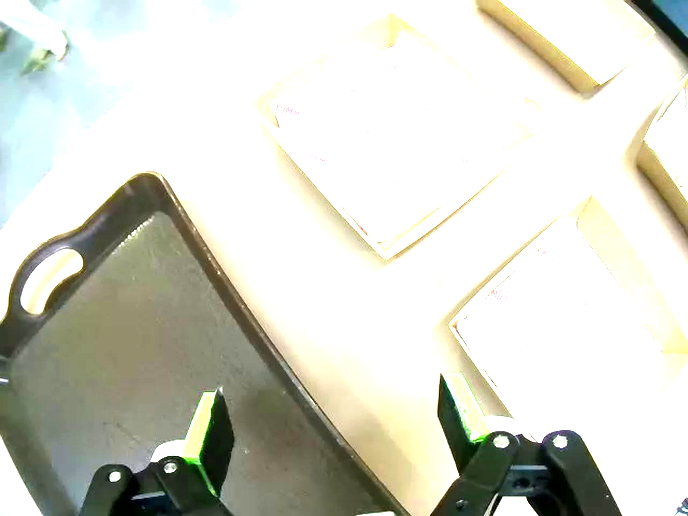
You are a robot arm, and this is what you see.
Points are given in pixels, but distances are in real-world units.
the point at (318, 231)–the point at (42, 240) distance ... 10.1 inches.
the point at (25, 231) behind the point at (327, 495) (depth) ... 2.4 inches.
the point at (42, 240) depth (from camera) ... 11.1 inches.
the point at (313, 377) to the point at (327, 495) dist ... 3.2 inches.
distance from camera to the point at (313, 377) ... 9.5 inches.
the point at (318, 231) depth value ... 10.2 inches.
